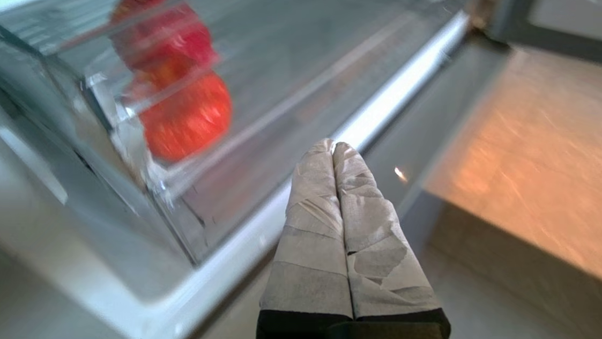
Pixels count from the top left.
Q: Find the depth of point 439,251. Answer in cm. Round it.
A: 114 cm, roughly.
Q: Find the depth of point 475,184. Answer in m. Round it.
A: Approximately 1.31 m.
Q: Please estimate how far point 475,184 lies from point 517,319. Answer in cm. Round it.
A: It comes to 50 cm.
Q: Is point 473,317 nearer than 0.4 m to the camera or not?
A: No.
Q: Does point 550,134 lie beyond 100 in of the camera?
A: No.
